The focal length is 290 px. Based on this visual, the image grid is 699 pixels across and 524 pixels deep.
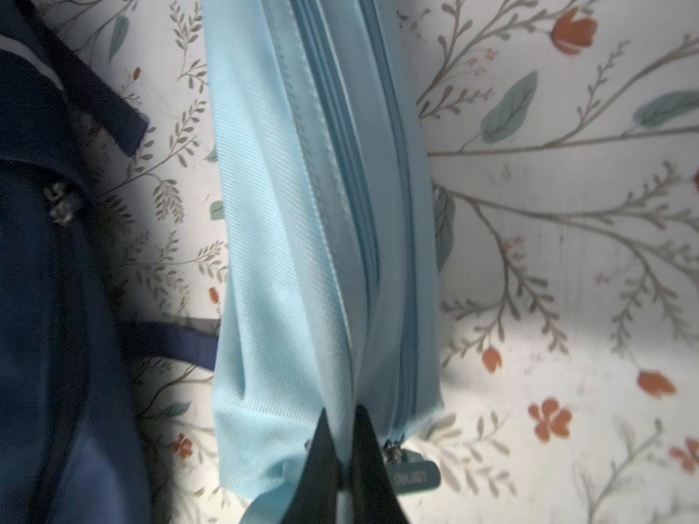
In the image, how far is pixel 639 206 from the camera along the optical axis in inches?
4.52

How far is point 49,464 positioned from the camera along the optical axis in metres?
0.14

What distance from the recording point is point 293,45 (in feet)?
0.28

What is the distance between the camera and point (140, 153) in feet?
0.64

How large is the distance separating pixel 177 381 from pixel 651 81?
0.907 ft

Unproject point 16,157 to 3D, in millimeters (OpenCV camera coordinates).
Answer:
(-165, -49, 142)

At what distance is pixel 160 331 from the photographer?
19.4 cm

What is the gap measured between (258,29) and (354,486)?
117mm

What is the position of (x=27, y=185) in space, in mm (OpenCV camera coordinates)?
(-161, -36, 144)

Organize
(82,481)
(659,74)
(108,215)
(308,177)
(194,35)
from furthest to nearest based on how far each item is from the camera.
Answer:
(108,215)
(194,35)
(82,481)
(659,74)
(308,177)

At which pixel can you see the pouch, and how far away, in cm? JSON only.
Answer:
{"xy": [313, 227], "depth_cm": 7.7}

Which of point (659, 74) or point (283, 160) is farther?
point (659, 74)

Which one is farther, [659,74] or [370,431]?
[659,74]

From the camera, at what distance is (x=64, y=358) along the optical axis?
0.479 feet

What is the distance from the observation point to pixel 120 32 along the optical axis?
196 millimetres

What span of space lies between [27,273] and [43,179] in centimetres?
4.9

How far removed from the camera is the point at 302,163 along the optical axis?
7.9 centimetres

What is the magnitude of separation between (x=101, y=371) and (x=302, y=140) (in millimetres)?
172
